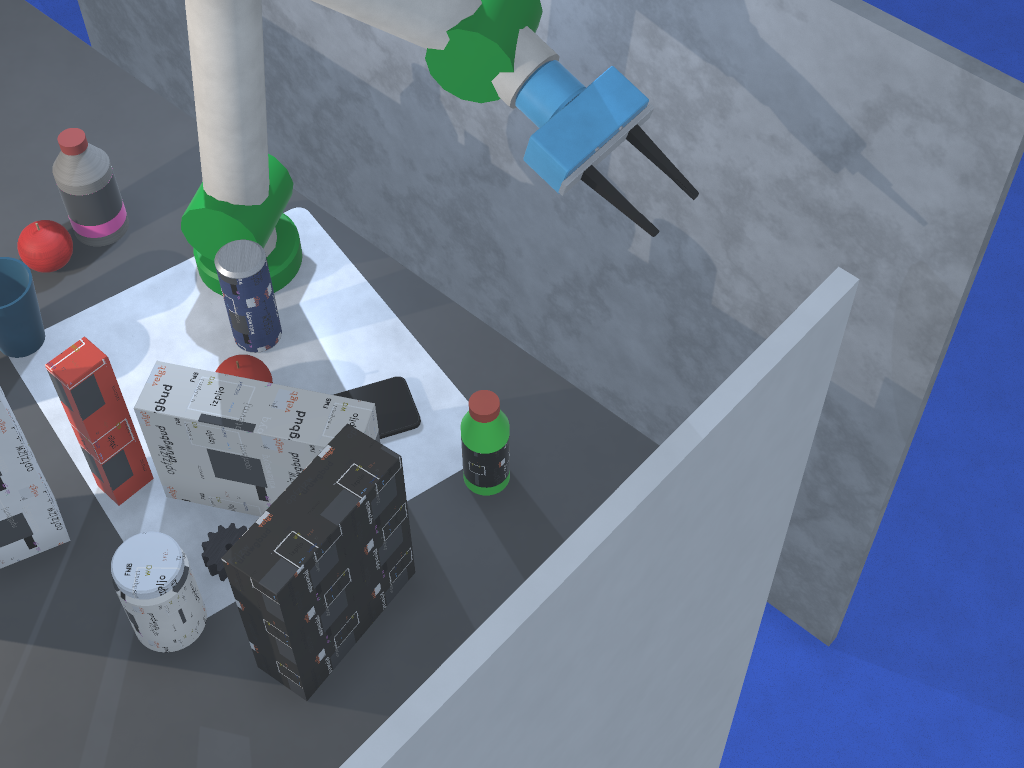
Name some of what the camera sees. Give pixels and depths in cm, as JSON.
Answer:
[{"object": "jar", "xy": [158, 591], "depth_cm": 130.5}]

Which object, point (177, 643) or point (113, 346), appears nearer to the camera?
point (177, 643)

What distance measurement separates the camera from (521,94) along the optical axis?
1425 mm

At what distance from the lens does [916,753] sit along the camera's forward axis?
2071 mm

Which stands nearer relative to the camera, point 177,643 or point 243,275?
point 177,643

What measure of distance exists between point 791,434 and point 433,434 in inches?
16.58

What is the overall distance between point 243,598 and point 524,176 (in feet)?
2.815

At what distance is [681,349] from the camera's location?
1.940 meters

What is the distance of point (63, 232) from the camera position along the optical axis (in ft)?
5.428

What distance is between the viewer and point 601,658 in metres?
1.201

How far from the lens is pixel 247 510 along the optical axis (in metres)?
1.480

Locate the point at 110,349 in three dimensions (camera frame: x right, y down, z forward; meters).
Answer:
(-0.442, -0.038, 1.612)

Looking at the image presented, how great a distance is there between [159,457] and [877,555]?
1.243 meters

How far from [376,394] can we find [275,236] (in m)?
0.233

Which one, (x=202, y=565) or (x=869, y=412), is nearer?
(x=202, y=565)

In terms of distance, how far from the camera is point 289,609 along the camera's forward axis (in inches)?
48.50

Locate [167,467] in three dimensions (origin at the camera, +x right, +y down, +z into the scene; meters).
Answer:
(-0.341, 0.083, 1.447)

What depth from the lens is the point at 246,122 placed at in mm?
1464
